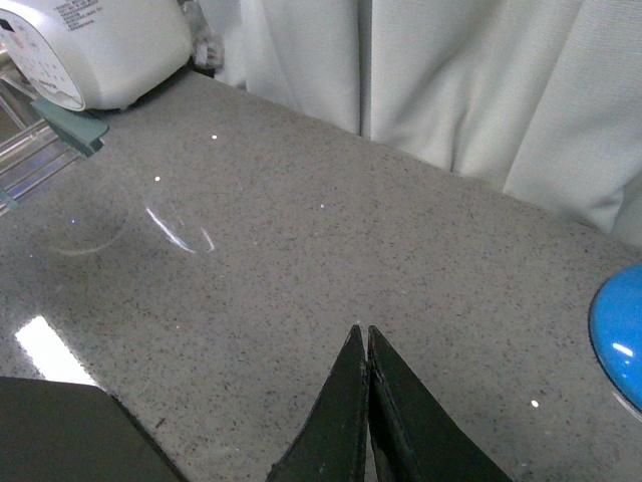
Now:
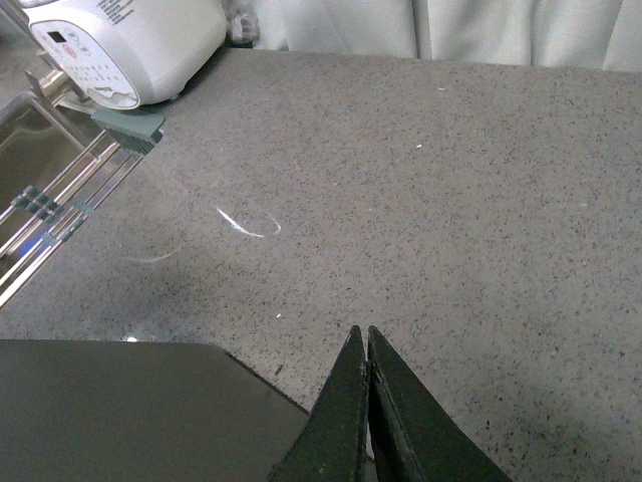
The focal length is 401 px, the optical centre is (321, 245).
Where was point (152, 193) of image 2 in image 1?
[78, 207]
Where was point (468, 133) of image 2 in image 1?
[383, 222]
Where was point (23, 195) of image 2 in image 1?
out of view
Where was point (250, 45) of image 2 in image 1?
[212, 73]
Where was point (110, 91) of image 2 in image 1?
[55, 89]
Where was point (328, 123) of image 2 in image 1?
[264, 177]
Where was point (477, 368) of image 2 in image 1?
hidden
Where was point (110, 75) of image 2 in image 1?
[57, 75]
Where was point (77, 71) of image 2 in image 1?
[22, 60]
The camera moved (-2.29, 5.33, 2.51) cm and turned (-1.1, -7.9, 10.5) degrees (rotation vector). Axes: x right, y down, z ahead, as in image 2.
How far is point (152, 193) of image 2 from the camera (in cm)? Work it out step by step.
In image 1: (78, 207)
Lens distortion: small
Without the rotation = (78, 207) rotated by (1.1, 7.9, -10.5) degrees = (145, 239)
Disparity in y = 239 − 193 = 46 px
Pixels from centre = 239 − 245 = -6 px
Depth = (focal length × move down − pixels from centre × move ahead) ÷ disparity = (401 × 5.33 − (-6) × 2.51) ÷ 46 = (2137.33 − (-15.06)) ÷ 46 = 2152.39 ÷ 46 = 46.8 cm
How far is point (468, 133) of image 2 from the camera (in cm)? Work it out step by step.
In image 1: (383, 222)
Lens distortion: small
Without the rotation = (383, 222) rotated by (1.1, 7.9, -10.5) degrees = (435, 197)
Disparity in y = 197 − 133 = 64 px
Pixels from centre = 197 − 245 = -48 px
Depth = (focal length × move down − pixels from centre × move ahead) ÷ disparity = (401 × 5.33 − (-48) × 2.51) ÷ 64 = (2137.33 − (-120.48)) ÷ 64 = 2257.81 ÷ 64 = 35.3 cm
